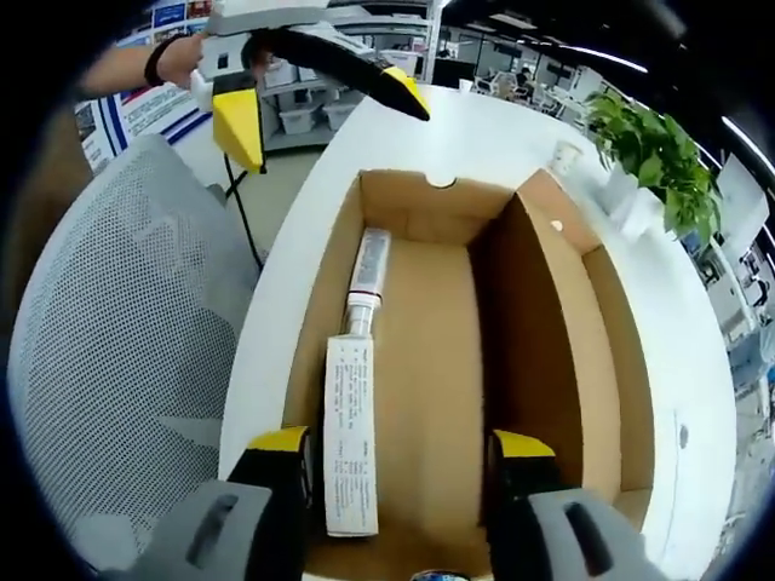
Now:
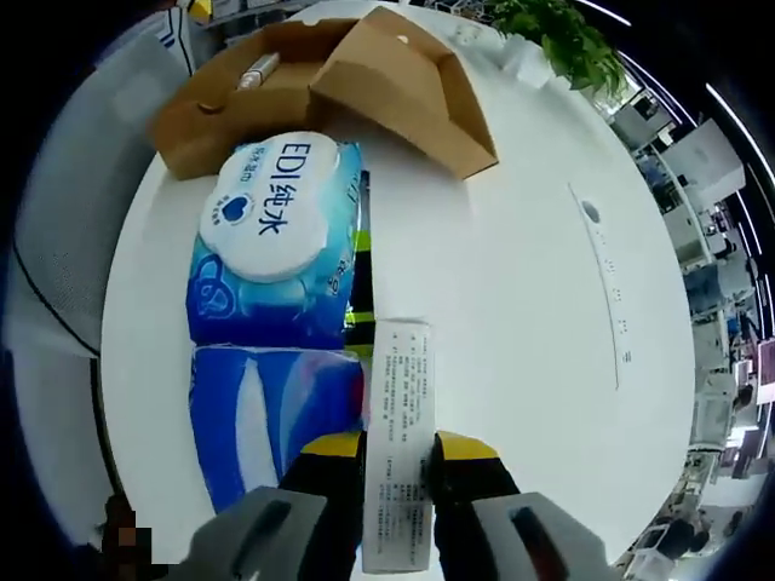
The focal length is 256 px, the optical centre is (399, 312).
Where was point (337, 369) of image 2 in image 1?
moved
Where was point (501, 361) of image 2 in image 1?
out of view
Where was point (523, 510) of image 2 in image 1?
on the gripper
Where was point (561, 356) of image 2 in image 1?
out of view
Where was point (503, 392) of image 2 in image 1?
out of view
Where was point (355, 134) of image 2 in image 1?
hidden
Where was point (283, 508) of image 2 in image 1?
on the gripper
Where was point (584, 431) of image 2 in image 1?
out of view
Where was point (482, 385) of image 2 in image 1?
out of view
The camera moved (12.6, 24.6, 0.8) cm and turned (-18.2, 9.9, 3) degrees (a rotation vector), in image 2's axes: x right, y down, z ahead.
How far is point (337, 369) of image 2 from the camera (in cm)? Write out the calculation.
In image 1: it moved, so can't triangulate
Estimated depth: about 11.3 cm
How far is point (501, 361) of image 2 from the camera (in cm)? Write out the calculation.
In image 1: out of view, so can't triangulate
Estimated depth: about 19.0 cm
